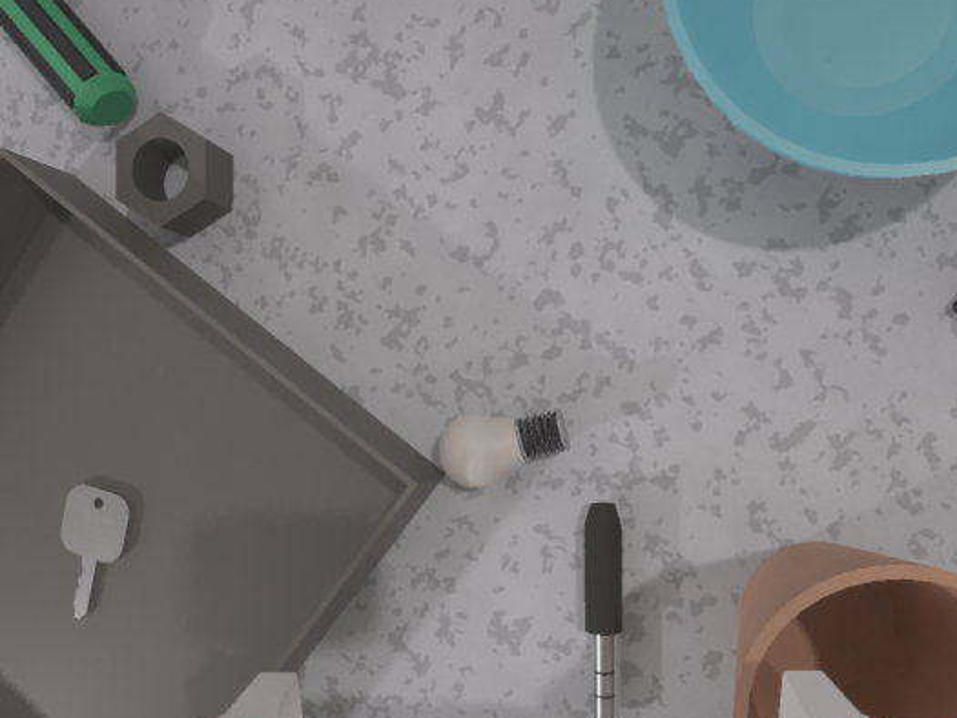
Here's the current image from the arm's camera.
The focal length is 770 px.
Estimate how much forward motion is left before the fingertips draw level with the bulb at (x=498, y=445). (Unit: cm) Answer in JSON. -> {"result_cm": 9.1}
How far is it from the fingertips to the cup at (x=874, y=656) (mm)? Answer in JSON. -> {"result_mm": 131}
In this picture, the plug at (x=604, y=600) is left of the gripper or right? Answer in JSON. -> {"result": "right"}
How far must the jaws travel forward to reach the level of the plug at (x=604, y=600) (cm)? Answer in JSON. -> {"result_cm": 8.3}
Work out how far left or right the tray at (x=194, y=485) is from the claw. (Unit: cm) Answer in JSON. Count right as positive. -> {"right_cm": -11.9}
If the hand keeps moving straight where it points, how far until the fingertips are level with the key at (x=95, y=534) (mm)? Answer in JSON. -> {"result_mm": 119}
